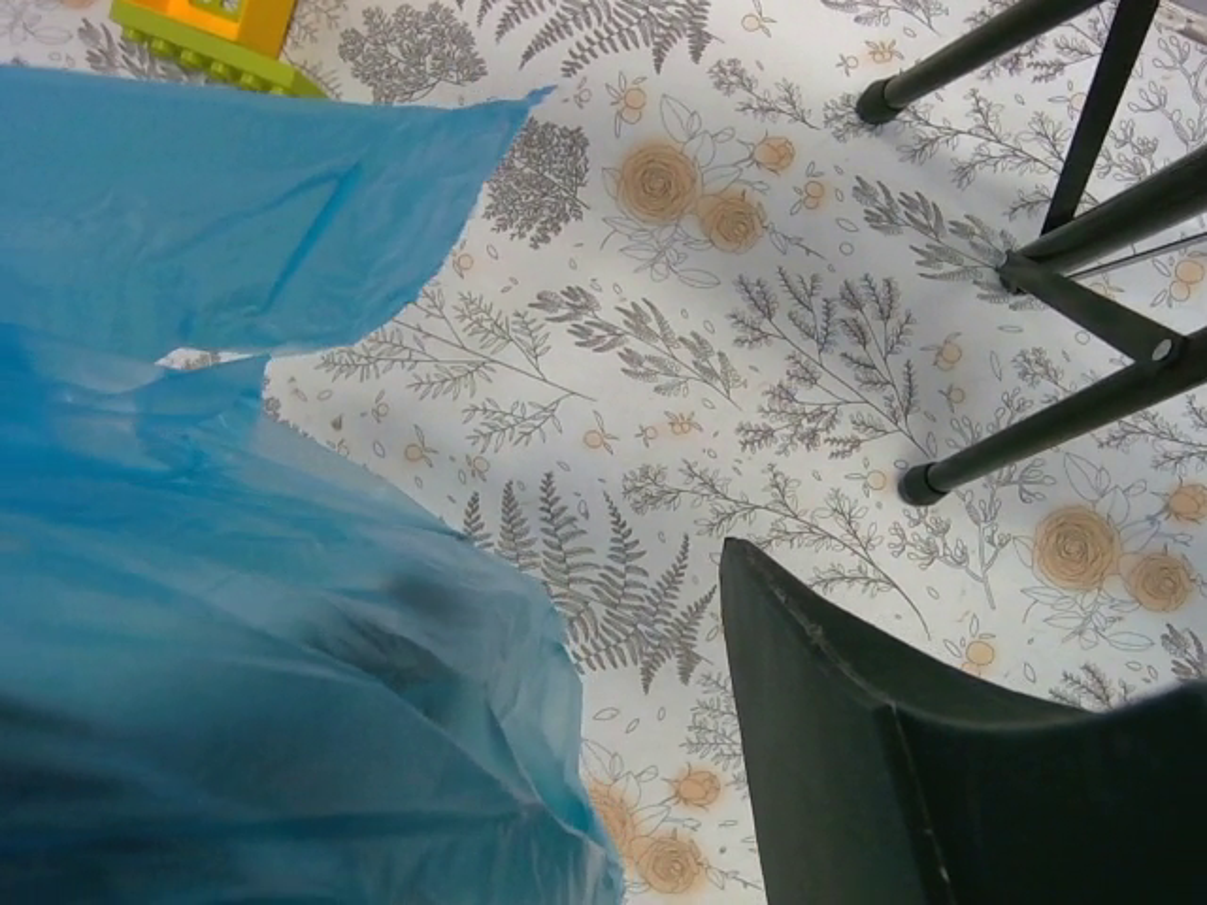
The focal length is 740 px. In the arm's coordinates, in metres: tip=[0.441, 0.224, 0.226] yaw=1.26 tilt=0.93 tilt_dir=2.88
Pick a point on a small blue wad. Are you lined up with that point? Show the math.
Small blue wad: pixel (359, 749)
Going straight down, the gripper lands at: (632, 526)
Offset right in the image ≈ -0.021 m
Offset up in the image ≈ -0.017 m
Image right, in the arm's axes = (cos(yaw), sin(yaw)) = (cos(1.26), sin(1.26)) = (0.306, 0.952)
Image up, in the arm's axes = (-sin(yaw), cos(yaw)) = (-0.952, 0.306)
Move = offset right × image right + offset up × image up = -0.021 × (0.306, 0.952) + (-0.017) × (-0.952, 0.306) = (0.010, -0.025) m
New position = tip + move = (0.441, 0.224) + (0.010, -0.025) = (0.451, 0.199) m
Distance to move = √(0.010² + (-0.025)²) = 0.027 m
Lined up (within 0.02 m)? 0.027 ≥ 0.02, so no
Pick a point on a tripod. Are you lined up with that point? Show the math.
Tripod: pixel (1166, 366)
Going straight down, the gripper lands at: (632, 526)
Offset right in the image ≈ 0.147 m
Offset up in the image ≈ 0.048 m
Image right, in the arm's axes = (cos(yaw), sin(yaw)) = (cos(1.26), sin(1.26)) = (0.306, 0.952)
Image up, in the arm's axes = (-sin(yaw), cos(yaw)) = (-0.952, 0.306)
Move = offset right × image right + offset up × image up = 0.147 × (0.306, 0.952) + 0.048 × (-0.952, 0.306) = (-0.001, 0.155) m
New position = tip + move = (0.441, 0.224) + (-0.001, 0.155) = (0.440, 0.379) m
Distance to move = √((-0.001)² + 0.155²) = 0.155 m
Lined up (within 0.02 m)? 0.155 ≥ 0.02, so no
